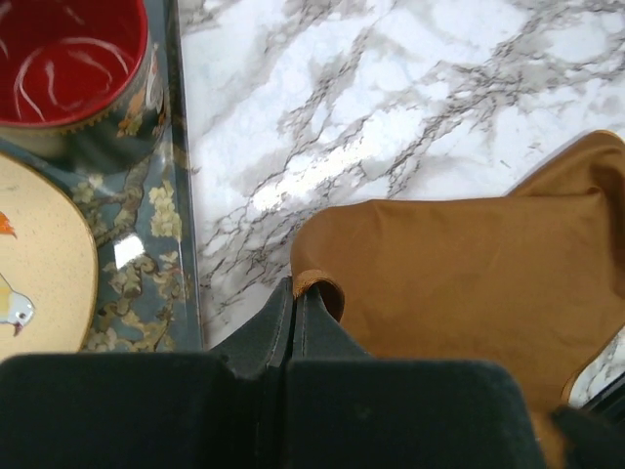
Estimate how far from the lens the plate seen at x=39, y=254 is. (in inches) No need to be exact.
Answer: Around 10 inches.
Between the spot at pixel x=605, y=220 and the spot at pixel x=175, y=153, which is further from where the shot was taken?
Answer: The spot at pixel x=605, y=220.
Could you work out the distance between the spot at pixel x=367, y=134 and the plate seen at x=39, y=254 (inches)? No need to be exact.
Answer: Around 11 inches.
